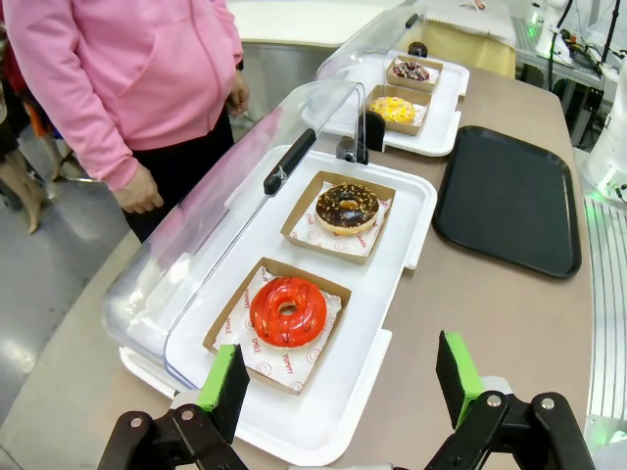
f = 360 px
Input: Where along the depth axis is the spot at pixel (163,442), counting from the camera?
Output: Approximately 3.4 inches
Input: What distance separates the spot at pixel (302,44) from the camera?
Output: Approximately 42.4 inches
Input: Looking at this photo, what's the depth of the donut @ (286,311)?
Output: Approximately 16.7 inches
